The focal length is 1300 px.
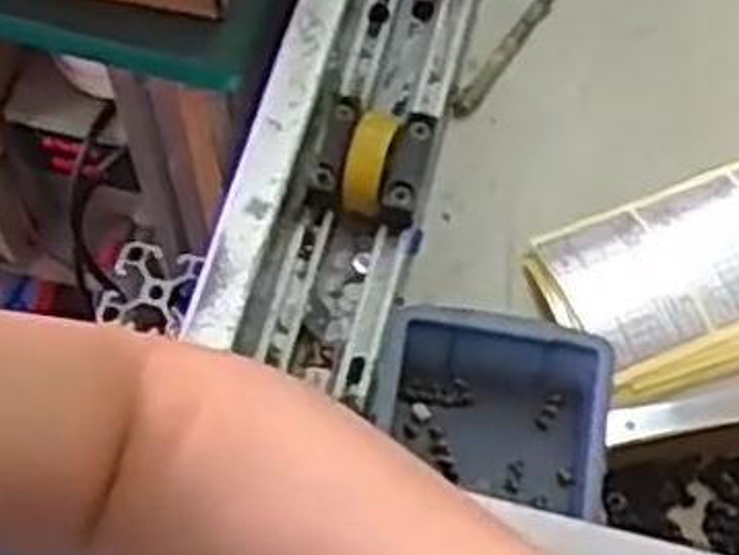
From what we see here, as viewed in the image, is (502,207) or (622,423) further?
(502,207)

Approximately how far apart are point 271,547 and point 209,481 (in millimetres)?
26

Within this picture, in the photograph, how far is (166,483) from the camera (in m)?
0.35

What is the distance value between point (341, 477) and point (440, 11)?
37.1 cm

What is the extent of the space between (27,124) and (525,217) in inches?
13.64

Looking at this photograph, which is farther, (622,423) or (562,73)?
(562,73)

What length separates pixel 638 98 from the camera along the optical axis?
2.207 feet

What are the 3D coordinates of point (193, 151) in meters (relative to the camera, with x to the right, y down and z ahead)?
(-0.098, -0.070, 0.721)

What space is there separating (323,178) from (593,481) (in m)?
0.18

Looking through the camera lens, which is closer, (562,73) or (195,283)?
(195,283)

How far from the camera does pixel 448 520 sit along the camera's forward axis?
0.34m

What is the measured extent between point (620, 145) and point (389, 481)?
360 millimetres

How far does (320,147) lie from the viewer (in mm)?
584

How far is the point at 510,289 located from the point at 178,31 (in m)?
0.20

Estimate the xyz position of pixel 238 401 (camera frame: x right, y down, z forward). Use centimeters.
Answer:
(-3.7, 3.5, 37.2)

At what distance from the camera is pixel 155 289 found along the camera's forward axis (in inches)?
21.89

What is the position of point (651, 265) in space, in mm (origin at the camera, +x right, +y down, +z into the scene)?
(133, -6, 619)

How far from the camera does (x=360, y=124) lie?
0.58 metres

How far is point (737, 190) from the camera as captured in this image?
649mm

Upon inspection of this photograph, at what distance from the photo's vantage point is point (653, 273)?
24.31 inches

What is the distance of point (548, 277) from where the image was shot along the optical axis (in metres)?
0.62
